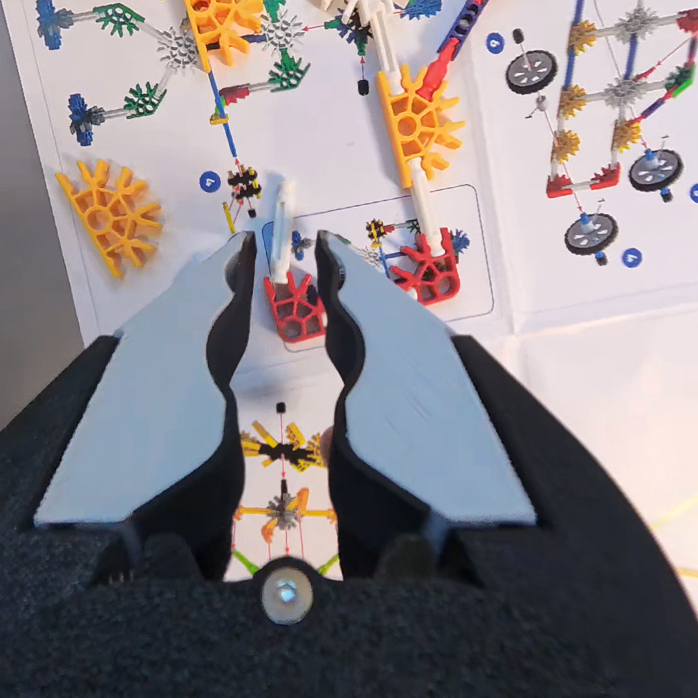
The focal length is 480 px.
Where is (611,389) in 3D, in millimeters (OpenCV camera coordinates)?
(91, 11, 186)

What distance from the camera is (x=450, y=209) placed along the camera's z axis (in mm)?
163

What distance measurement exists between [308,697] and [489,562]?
2.7 cm

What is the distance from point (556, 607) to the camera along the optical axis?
62 millimetres

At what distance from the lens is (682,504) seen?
0.199 m

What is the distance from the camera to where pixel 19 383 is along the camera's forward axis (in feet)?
0.493

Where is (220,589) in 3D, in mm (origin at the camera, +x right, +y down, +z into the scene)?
(-15, 26, 55)

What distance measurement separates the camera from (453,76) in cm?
15.2

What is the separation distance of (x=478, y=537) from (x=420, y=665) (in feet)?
0.064

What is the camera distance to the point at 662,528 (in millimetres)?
200

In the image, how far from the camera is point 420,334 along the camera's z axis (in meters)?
0.098

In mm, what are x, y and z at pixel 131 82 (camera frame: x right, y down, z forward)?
(-70, -86, 135)

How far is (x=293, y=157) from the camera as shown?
0.491ft

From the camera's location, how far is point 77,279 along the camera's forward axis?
14.6 centimetres
